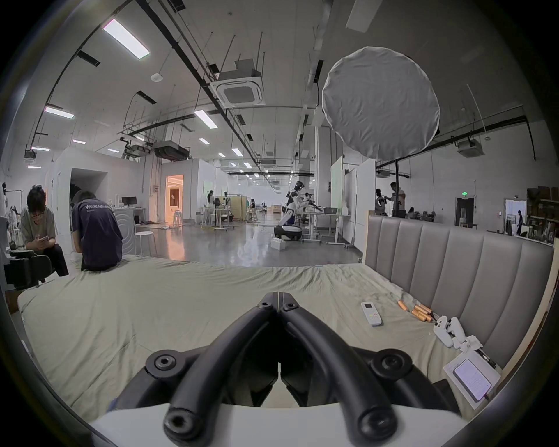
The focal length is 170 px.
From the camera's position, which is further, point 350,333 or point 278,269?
point 278,269

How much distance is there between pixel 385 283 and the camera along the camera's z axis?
0.720 metres

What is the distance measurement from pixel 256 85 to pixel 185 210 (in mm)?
5954

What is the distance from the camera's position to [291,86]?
4.120 m

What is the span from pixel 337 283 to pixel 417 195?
8.422m

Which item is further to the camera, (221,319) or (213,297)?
(213,297)

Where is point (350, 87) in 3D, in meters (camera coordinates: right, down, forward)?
(0.471, -0.902, 0.777)

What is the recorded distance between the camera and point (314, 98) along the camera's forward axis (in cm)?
412.5

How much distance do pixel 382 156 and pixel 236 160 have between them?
734.9 cm

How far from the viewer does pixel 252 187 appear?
7.104 meters

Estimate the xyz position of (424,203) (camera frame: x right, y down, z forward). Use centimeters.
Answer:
(661.6, -93.6, 562.1)

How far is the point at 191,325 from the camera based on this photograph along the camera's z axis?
43.8 cm

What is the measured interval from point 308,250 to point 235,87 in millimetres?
3672

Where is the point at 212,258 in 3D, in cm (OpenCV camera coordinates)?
(-118.8, 62.0, 272.3)

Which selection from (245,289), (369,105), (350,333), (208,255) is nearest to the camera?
(350,333)

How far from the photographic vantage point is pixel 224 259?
273.3 centimetres

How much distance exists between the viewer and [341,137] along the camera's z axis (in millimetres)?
1116

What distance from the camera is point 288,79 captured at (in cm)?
378.8

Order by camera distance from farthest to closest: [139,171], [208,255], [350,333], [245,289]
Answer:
[139,171] → [208,255] → [245,289] → [350,333]

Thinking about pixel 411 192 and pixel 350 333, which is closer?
pixel 350 333

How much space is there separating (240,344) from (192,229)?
20.107 feet

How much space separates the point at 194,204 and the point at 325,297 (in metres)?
7.161

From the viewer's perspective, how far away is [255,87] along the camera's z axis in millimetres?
2523
